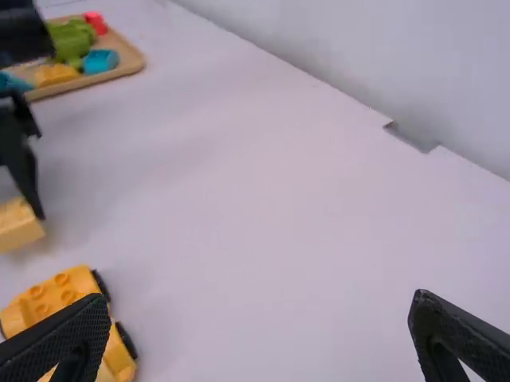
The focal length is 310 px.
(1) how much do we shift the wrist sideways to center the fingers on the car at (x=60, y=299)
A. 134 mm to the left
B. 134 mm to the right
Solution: A. 134 mm to the left
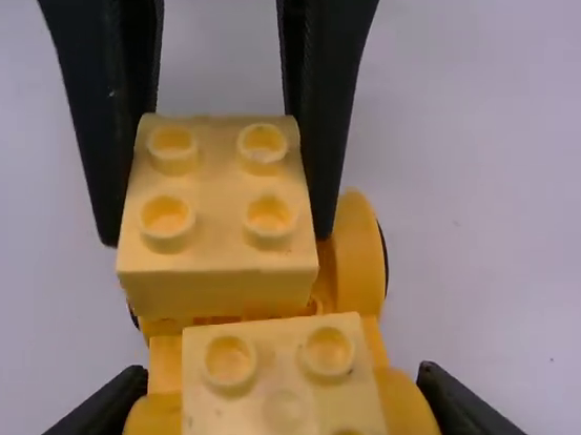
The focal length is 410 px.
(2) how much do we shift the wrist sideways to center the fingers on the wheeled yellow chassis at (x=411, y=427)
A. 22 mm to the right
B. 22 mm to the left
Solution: A. 22 mm to the right
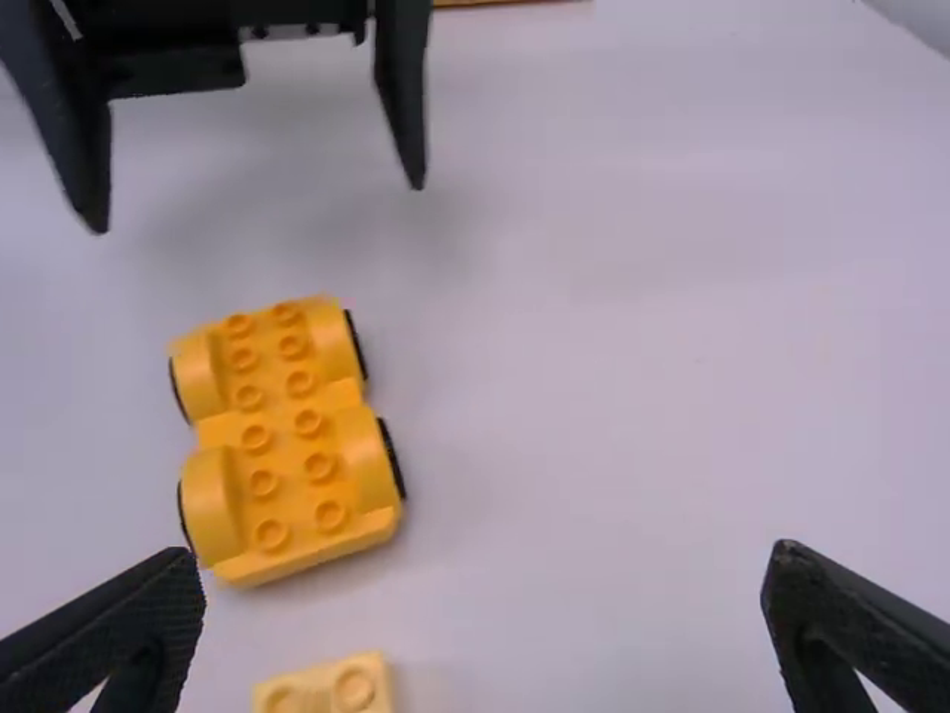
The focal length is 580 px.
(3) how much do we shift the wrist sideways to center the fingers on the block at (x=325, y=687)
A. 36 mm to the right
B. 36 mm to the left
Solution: B. 36 mm to the left
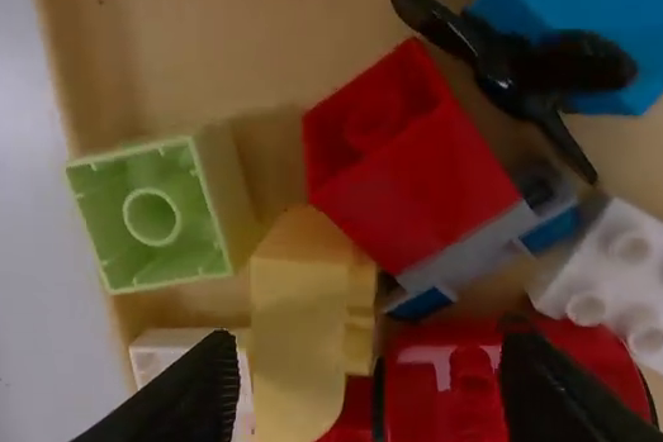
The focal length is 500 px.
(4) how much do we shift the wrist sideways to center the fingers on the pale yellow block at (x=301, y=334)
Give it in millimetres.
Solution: 15 mm to the left
